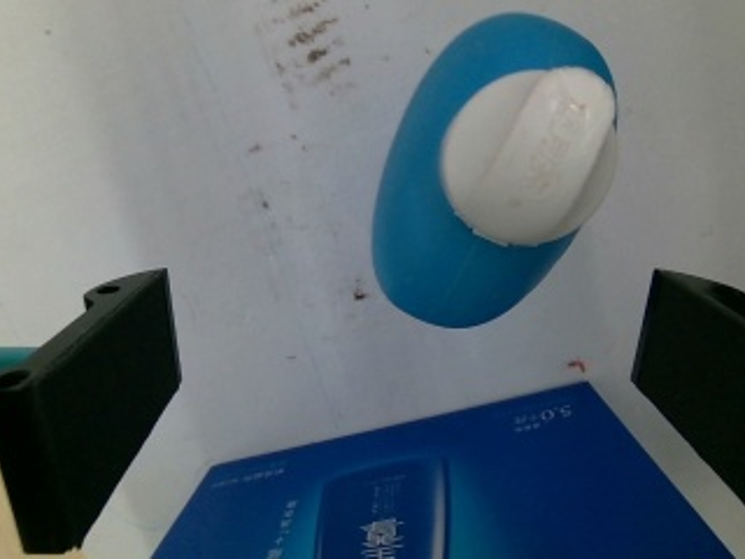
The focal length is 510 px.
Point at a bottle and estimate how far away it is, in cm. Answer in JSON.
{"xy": [490, 189], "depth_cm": 9.5}
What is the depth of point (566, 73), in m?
0.088
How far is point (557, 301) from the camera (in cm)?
29.8
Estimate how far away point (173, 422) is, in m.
0.333
